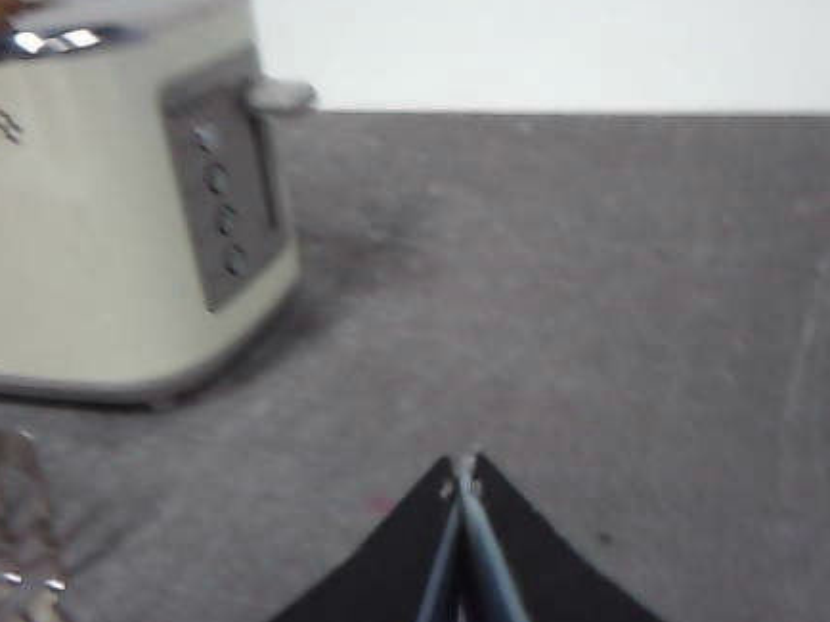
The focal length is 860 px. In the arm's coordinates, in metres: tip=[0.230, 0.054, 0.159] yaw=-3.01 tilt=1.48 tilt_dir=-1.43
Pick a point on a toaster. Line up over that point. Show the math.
Toaster: pixel (46, 219)
Going straight down, the gripper lands: below the picture
Error right in the picture ≈ -0.171 m
Error up in the picture ≈ 0.237 m
Picture right, in the arm's axes = (cos(yaw), sin(yaw)) = (cos(-3.01), sin(-3.01)) = (-0.991, -0.131)
Picture up, in the arm's axes = (-sin(yaw), cos(yaw)) = (0.131, -0.991)
Move = error right × picture right + error up × picture up = -0.171 × (-0.991, -0.131) + 0.237 × (0.131, -0.991) = (0.201, -0.212) m
Goal = tip + move = (0.230, 0.054) + (0.201, -0.212) = (0.431, -0.158) m
Distance to move = √(0.201² + (-0.212)²) = 0.292 m
Lined up before the move (within 0.02 m)? 0.292 ≥ 0.02, so no
